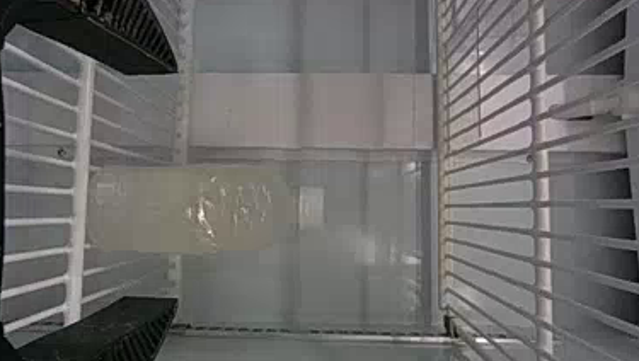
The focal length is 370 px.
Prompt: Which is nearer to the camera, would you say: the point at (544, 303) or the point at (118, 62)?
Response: the point at (118, 62)

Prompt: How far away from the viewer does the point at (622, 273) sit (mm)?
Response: approx. 393 millimetres

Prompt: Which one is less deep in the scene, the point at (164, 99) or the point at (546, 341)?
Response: the point at (546, 341)

